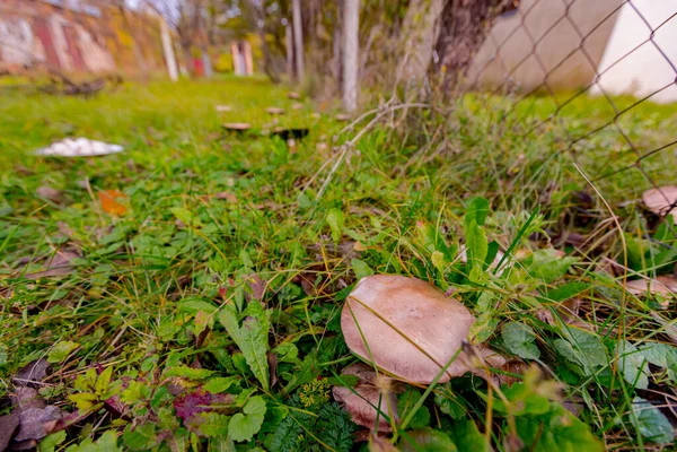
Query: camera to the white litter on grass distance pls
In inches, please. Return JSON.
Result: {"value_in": 30.3}
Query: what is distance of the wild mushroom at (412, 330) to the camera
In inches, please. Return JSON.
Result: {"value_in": 11.1}
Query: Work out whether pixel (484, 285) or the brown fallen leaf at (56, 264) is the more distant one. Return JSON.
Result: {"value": "brown fallen leaf at (56, 264)"}
